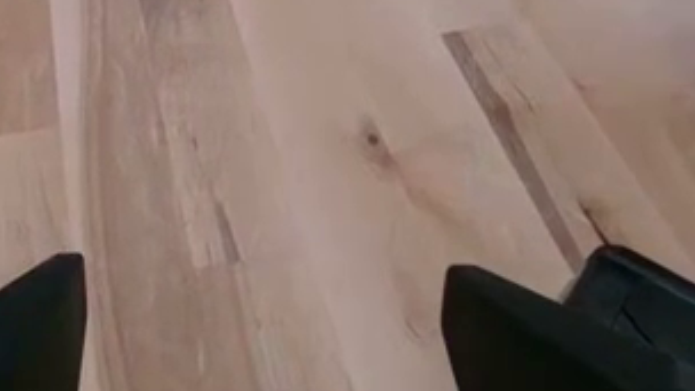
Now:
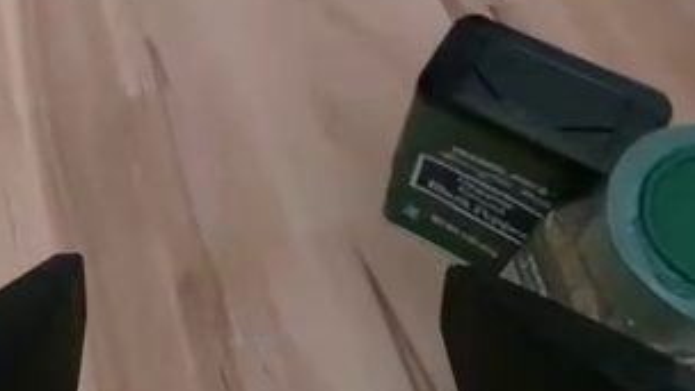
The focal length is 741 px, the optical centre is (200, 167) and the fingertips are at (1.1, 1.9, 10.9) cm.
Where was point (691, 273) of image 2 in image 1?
out of view
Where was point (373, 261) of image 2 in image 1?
out of view
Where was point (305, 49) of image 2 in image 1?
[386, 235]
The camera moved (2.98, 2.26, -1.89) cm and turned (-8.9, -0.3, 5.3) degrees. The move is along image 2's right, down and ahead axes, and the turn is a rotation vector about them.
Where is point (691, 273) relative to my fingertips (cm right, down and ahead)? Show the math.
Same point in image 1: out of view, so can't triangulate
Estimated depth ≈ 13.5 cm
Right of the camera ≈ 9.1 cm
Down from the camera ≈ 1.9 cm
From the fingertips = (right, down, depth) - fingertips = (9.1, 1.9, 13.5) - (1.1, 1.9, 10.9) = (8.0, 0.0, 2.6) cm
If I closed now, would that point be between the fingertips? no
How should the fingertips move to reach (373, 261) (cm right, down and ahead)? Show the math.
Same point in image 1: out of view, so can't triangulate
Estimated depth ≈ 25.5 cm
Right of the camera = (x - centre x) * depth / focal length = (373 - 200) * 25.5 / 741 = 6.0 cm
Down from the camera = (y - centre y) * depth / focal length = (261 - 167) * 25.5 / 741 = 3.2 cm
From the fingertips = (right, down, depth) - fingertips = (6.0, 3.2, 25.5) - (1.1, 1.9, 10.9) = (4.9, 1.3, 14.6) cm
If I closed now, would that point be between the fingertips? no
